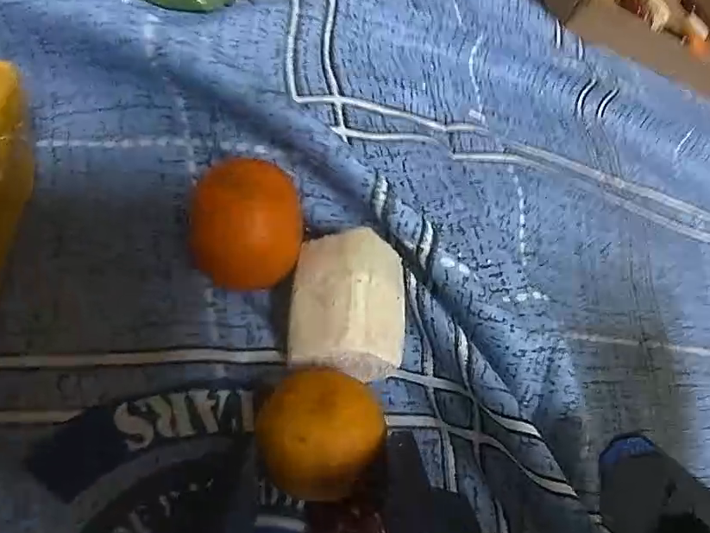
### Taking the blue cloth located at (x=618, y=252) as reference, does the orange located at (x=244, y=206) lie to the right or left of it in the picture?
a. right
b. left
b.

### Does the orange located at (x=244, y=206) measure more than 0.55 inches in width?
a. Yes
b. No
a.

### Which way, closer to the camera or farther from it, must the blue cloth located at (x=618, y=252) be carried to arrive at the orange located at (x=244, y=206)?
a. farther
b. closer
b.

